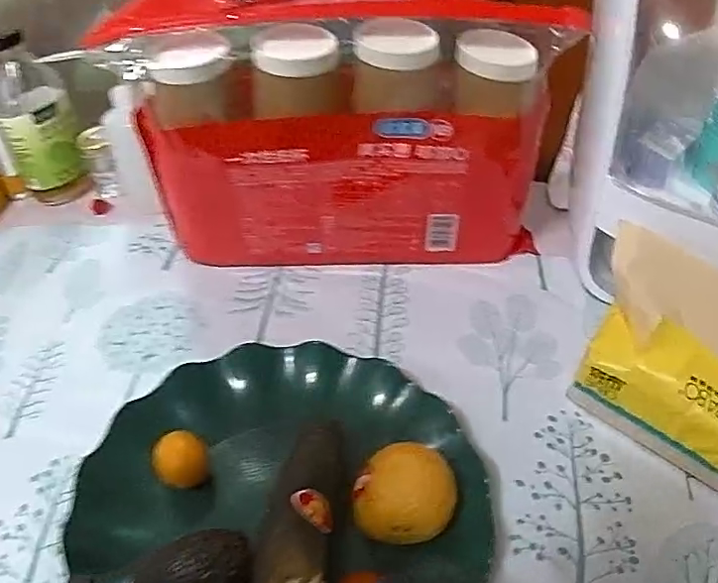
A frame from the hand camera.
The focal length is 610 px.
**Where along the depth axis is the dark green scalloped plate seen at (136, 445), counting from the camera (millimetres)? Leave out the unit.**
346

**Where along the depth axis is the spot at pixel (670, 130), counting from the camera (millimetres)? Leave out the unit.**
451

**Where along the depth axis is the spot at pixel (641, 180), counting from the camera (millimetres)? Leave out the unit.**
397

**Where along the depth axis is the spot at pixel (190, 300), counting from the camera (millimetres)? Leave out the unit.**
471

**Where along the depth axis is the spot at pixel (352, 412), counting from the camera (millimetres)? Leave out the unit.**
376

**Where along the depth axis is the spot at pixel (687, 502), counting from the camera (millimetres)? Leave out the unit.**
341

